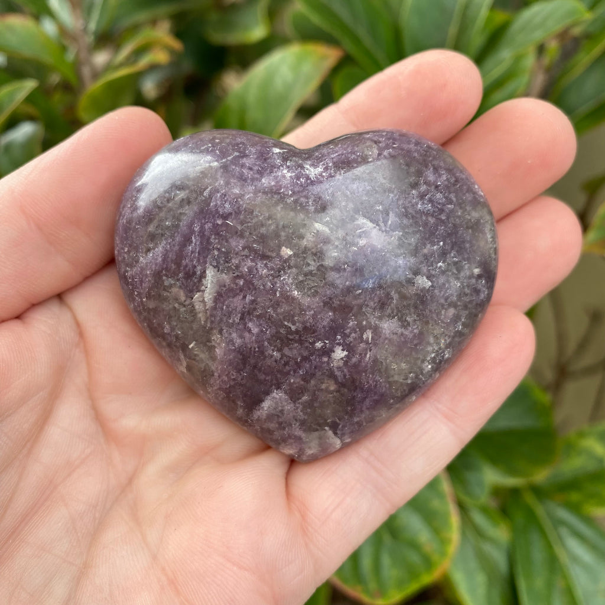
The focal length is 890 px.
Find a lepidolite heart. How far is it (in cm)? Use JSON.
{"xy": [306, 275], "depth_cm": 18.2}
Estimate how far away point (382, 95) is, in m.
0.213
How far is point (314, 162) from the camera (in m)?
0.189
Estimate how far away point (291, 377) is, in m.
0.185
